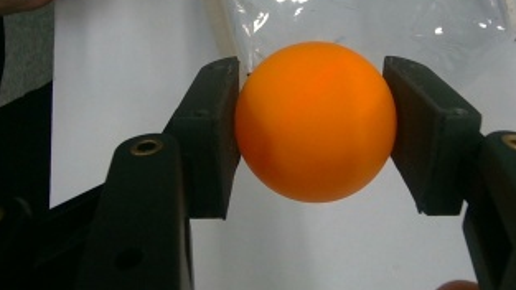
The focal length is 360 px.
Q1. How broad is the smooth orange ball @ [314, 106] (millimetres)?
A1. 41 millimeters

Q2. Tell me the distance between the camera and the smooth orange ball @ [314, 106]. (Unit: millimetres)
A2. 87 millimeters

